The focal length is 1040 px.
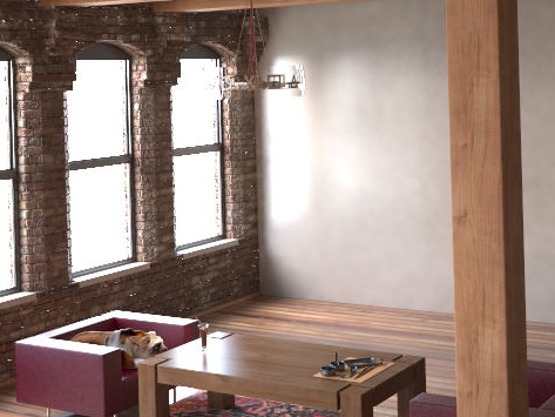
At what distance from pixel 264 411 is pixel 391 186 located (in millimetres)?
3672

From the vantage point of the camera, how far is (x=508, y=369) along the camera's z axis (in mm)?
5413

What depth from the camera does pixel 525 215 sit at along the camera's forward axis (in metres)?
10.1

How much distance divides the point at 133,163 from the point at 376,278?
285 centimetres

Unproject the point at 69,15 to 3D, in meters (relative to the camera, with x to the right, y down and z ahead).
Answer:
(-1.79, -1.66, 8.99)

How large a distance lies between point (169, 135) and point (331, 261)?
230 cm

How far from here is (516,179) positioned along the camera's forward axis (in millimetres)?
5447

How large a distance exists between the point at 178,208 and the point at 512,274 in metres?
6.02

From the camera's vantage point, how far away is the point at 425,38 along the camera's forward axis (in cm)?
1047

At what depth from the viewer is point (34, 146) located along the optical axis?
9109mm

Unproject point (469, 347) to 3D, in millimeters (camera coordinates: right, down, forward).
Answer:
(1006, 718, 5504)

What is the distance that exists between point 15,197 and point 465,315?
490cm

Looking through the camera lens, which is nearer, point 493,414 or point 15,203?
point 493,414

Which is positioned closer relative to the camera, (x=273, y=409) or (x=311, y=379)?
(x=311, y=379)

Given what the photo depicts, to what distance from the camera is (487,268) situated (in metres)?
5.39

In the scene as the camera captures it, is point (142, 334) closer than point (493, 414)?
No

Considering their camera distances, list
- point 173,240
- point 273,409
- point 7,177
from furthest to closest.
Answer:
point 173,240, point 7,177, point 273,409

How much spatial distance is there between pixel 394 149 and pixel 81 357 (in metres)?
4.47

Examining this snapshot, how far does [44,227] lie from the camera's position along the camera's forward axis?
9.23 meters

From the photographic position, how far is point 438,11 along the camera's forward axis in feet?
34.0

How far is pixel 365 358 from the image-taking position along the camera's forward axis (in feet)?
23.4

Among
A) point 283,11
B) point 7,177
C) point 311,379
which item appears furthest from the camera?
point 283,11

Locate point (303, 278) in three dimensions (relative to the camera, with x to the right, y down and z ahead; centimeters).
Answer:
(29, 77, 1167)
